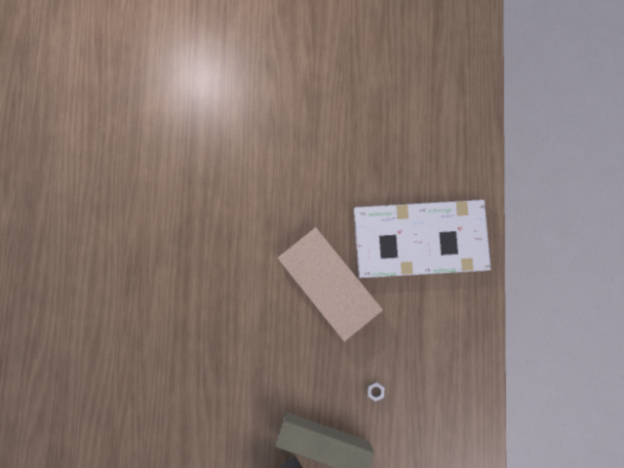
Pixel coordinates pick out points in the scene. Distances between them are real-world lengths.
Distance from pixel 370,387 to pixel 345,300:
6 in
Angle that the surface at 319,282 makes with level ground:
0°
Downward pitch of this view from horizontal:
83°
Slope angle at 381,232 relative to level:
0°
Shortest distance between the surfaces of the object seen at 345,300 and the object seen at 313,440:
5 in
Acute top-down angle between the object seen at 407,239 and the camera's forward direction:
87°
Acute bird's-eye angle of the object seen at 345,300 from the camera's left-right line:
51°
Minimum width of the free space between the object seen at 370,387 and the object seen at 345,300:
3 in
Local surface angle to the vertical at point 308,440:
90°
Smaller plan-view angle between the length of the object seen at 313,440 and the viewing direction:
70°
